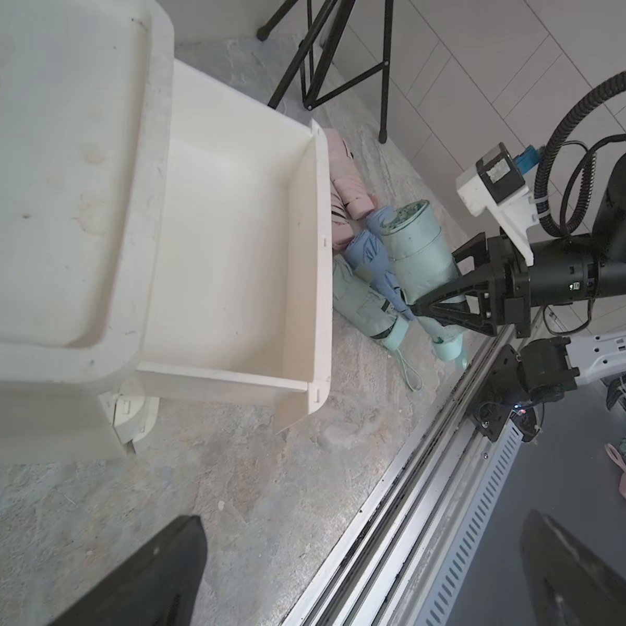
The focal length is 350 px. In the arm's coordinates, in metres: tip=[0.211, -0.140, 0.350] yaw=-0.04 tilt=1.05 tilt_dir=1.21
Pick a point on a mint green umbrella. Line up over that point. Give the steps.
Mint green umbrella: at (415, 243)
Going straight down, the gripper lands at: (206, 529)
Offset right in the image ~ 0.115 m
Offset up in the image ~ 0.227 m
Image right, in the arm's axes = (cos(yaw), sin(yaw)) = (cos(-0.04), sin(-0.04)) = (0.999, -0.040)
Image up, in the arm's axes = (-sin(yaw), cos(yaw)) = (0.040, 0.999)
Move = offset right * image right + offset up * image up = 0.115 * (0.999, -0.040) + 0.227 * (0.040, 0.999) = (0.124, 0.222) m
Goal = tip + move = (0.211, -0.140) + (0.124, 0.222) = (0.335, 0.082) m
Length of the move = sqrt(0.124**2 + 0.222**2) = 0.254 m
Lined up to begin with (within 0.02 m)? 0.254 >= 0.02, so no
